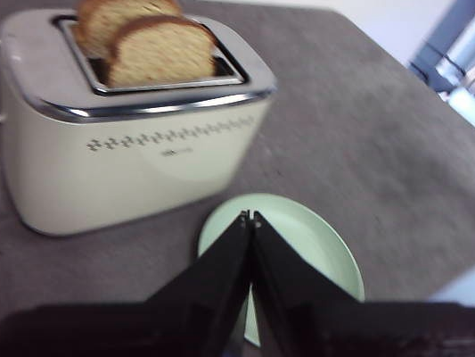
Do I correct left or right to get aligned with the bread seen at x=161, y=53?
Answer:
left
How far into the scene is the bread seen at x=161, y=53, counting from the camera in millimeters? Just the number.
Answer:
362
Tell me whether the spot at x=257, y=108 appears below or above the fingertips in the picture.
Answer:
above
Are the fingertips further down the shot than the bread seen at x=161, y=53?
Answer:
yes
